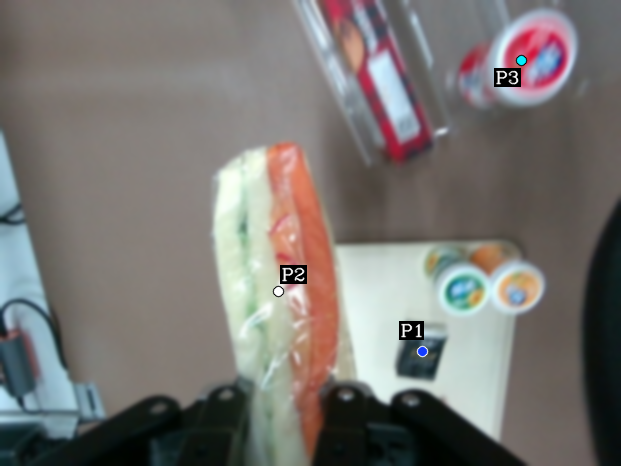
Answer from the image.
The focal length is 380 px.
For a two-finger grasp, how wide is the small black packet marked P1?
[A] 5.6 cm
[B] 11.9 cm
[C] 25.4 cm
A
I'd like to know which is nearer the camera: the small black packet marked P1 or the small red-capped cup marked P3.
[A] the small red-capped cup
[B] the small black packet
A
